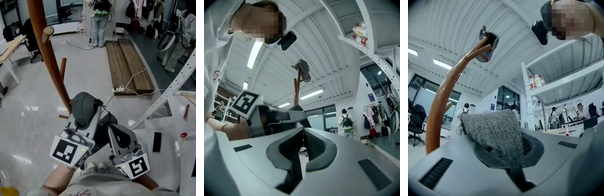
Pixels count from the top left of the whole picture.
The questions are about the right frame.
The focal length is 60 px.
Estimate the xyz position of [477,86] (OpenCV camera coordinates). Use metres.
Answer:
(-1.547, -0.622, 2.975)

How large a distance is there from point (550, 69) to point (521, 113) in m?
5.629

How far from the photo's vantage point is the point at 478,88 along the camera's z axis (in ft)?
10.341

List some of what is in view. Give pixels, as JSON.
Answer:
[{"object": "rack", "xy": [441, 111]}, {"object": "grey cloth", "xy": [493, 132]}]

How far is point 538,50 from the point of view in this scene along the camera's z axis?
1.235 meters

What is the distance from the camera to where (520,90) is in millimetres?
6220

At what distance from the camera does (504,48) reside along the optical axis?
133.5 cm

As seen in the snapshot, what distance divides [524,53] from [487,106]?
10.706 ft

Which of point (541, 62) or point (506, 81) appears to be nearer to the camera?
point (541, 62)

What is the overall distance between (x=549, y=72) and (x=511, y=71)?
1.389 meters

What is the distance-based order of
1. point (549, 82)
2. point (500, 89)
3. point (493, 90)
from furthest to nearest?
1. point (500, 89)
2. point (493, 90)
3. point (549, 82)

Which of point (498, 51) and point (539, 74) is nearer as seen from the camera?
point (539, 74)

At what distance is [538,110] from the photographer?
19.765 ft

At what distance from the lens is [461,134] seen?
149.2 centimetres

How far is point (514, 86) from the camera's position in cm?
558.3

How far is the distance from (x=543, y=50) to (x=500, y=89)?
4210mm

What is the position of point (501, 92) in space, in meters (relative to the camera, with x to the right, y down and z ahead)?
(-0.383, -0.450, 4.993)

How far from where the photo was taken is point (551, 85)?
16.37 inches
